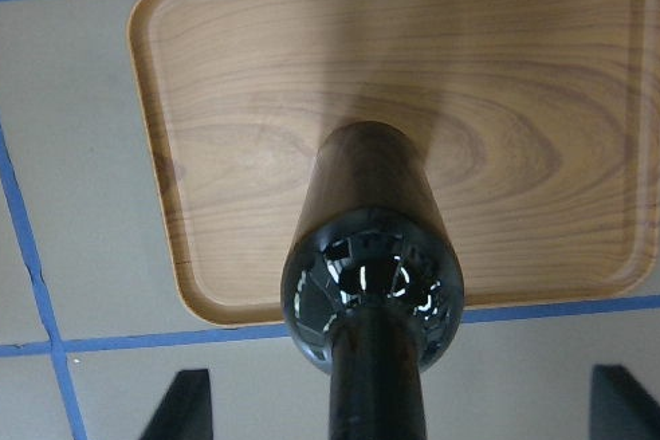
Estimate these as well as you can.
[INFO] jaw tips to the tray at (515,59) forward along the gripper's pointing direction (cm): 21.8
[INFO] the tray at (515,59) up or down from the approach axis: up
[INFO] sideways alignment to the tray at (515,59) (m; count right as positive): 0.087
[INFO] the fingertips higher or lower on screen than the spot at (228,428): higher
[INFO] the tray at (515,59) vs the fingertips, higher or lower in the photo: higher
